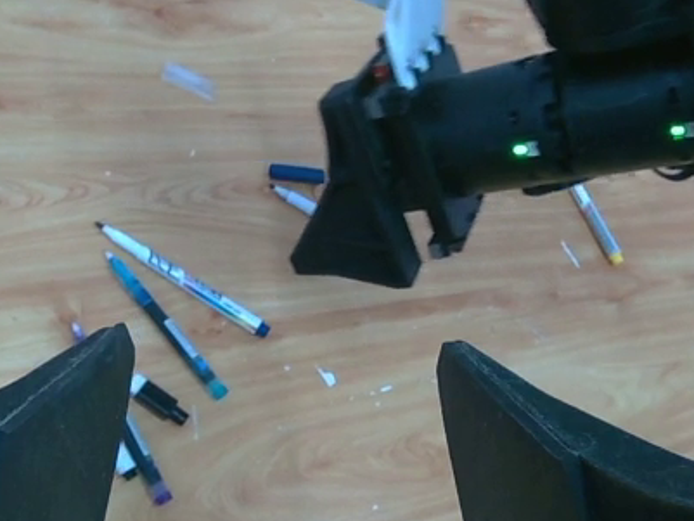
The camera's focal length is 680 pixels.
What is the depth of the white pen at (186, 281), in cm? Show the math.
Actual span ≈ 13.6 cm
Edges: (95, 222), (267, 333)
Span in pixels = √((267 - 95)² + (333 - 222)²) = 205 px
Distance from the camera = focal length · actual span / span in pixels = 680 · 13.6 / 205 = 45.1 cm
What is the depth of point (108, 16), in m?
0.537
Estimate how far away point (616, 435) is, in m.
0.091
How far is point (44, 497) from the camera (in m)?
0.099
